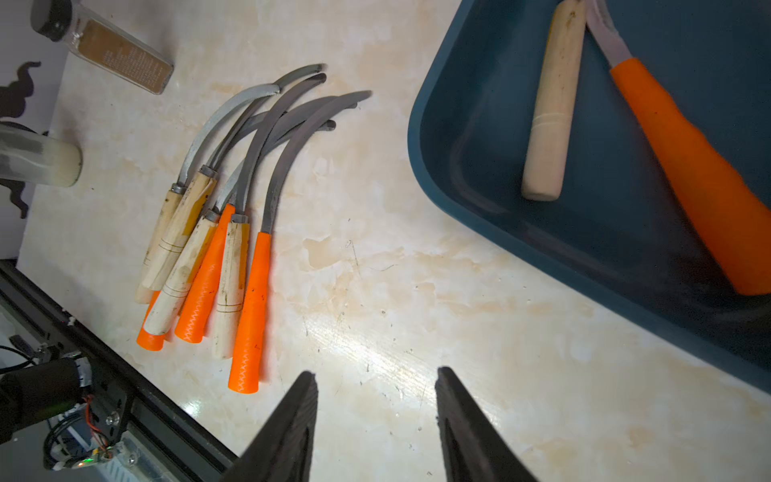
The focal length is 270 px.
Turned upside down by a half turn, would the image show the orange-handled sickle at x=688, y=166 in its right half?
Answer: No.
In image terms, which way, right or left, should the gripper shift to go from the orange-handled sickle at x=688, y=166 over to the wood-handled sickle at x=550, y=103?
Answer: Left.
